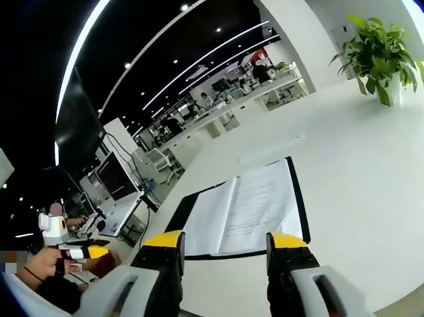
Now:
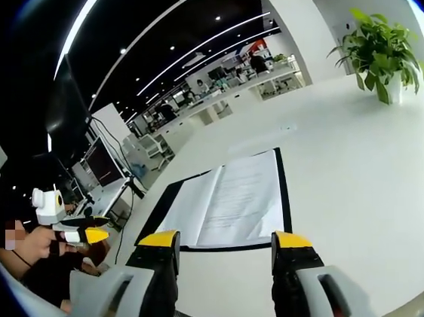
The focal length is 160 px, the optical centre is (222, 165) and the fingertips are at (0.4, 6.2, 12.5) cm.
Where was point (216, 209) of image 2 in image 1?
[235, 218]
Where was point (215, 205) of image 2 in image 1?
[234, 215]
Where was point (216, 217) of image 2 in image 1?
[237, 226]
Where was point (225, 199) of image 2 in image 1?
[244, 208]
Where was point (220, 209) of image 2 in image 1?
[240, 218]
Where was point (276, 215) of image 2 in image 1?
[293, 220]
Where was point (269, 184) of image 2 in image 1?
[285, 192]
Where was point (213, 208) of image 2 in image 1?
[232, 217]
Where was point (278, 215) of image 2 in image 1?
[296, 220]
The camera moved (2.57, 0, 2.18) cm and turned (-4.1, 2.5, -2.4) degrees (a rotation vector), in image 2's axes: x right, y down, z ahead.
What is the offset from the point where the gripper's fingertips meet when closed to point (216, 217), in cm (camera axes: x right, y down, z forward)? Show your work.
Same point in image 1: (237, 226)
Lens distortion: too large to triangulate
Estimated depth: about 35.2 cm
Right of the camera: about -1.2 cm
Down from the camera: about 12.2 cm
Offset = (right, down, depth) - fingertips = (-1.2, 12.2, 35.2) - (0.4, 6.2, 12.5) = (-1.6, 6.0, 22.7) cm
Between the fingers? no
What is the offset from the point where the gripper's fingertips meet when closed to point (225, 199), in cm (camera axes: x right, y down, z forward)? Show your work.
Same point in image 1: (244, 208)
Lens distortion: small
Without the rotation = (244, 208) rotated by (4.1, -2.5, 2.4) degrees = (235, 196)
Disparity in x = 235 - 225 = 10 px
Pixels from centre = 235 - 222 = 13 px
Depth = (focal length * move right - pixels from centre * move ahead) / disparity = (160 * 2.57 - 13 * 2.18) / 10 = (411.2 - 28.34) / 10 = 382.86 / 10 = 38.3 cm
Right of the camera: about 0.9 cm
Down from the camera: about 8.4 cm
Offset = (right, down, depth) - fingertips = (0.9, 8.4, 38.3) - (0.4, 6.2, 12.5) = (0.5, 2.2, 25.8) cm
Between the fingers? no
